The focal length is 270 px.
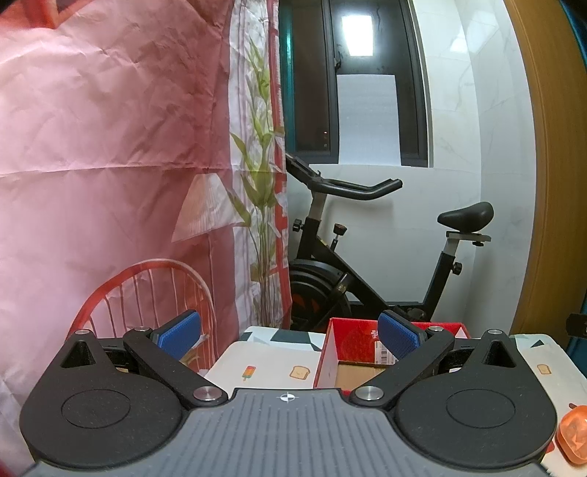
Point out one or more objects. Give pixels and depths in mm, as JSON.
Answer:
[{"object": "creased pink printed curtain", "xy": [110, 147], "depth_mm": 288}, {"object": "red box", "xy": [352, 345], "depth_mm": 571}]

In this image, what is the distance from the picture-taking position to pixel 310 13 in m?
1.26

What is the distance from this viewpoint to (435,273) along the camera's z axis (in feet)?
3.29

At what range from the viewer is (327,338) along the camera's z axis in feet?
1.66

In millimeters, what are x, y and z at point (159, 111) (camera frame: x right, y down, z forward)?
(-207, -217, 365)

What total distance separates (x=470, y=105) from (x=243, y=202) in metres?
1.21

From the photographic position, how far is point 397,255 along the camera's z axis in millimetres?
1295

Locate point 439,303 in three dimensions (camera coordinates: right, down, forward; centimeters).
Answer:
(80.7, 29.9, 128.8)

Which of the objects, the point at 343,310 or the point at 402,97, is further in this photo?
the point at 402,97

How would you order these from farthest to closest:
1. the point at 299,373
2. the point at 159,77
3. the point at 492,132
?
the point at 492,132 > the point at 299,373 > the point at 159,77

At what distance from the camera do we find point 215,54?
482mm

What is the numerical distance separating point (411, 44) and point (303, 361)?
1632 mm

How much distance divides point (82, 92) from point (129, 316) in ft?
1.03

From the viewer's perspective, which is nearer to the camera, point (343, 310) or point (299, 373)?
point (299, 373)

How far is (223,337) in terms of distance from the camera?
0.64m

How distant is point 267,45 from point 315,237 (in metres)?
0.76

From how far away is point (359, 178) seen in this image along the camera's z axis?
1.28 m

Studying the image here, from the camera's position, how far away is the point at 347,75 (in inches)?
50.72
